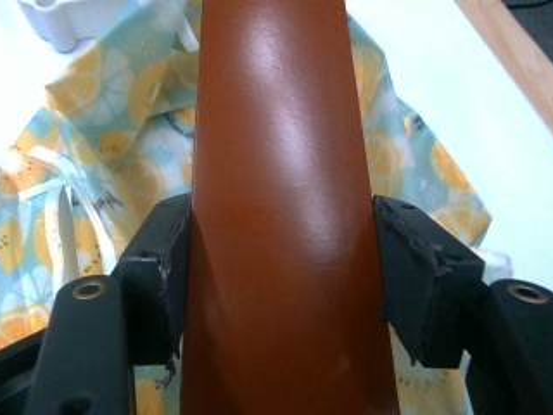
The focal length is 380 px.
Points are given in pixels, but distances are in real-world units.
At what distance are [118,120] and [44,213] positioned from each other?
0.07m

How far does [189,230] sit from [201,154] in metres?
0.02

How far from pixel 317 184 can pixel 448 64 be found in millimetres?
285

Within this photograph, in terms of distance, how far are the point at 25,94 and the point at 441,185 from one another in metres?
0.27

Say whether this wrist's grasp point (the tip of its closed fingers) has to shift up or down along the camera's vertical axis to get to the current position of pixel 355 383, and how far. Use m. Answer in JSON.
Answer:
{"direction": "down", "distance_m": 0.030}

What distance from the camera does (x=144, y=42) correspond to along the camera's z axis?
0.596 feet

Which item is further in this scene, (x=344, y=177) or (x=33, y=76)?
(x=33, y=76)

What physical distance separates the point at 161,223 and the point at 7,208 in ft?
0.56

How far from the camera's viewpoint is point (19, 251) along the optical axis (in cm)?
19.2

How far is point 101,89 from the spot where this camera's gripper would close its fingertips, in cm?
12.4

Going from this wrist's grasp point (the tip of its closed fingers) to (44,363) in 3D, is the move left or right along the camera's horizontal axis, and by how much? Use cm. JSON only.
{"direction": "left", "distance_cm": 3.0}

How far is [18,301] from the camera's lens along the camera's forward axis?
18.1 centimetres

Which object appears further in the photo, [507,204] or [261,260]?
[507,204]

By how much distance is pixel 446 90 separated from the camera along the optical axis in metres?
0.31

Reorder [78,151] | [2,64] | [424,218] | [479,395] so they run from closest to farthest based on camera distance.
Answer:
[479,395]
[424,218]
[78,151]
[2,64]

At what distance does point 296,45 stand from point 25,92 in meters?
0.22

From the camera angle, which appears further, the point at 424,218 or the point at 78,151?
the point at 78,151

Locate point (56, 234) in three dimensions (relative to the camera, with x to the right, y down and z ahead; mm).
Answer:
(-120, 15, 194)

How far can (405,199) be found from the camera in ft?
0.56

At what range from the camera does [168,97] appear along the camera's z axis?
0.23 metres

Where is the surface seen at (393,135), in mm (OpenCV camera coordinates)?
(55, -34, 184)

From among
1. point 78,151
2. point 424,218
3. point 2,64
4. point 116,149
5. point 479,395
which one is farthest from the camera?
point 2,64

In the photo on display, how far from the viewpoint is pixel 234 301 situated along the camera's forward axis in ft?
0.27

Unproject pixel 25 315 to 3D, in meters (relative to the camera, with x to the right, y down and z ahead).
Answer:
(-0.128, 0.055, 0.180)

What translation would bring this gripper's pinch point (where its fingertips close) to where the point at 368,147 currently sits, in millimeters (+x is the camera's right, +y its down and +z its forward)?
(48, -37, 84)

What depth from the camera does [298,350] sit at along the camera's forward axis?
8.0cm

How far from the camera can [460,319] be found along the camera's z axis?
0.239ft
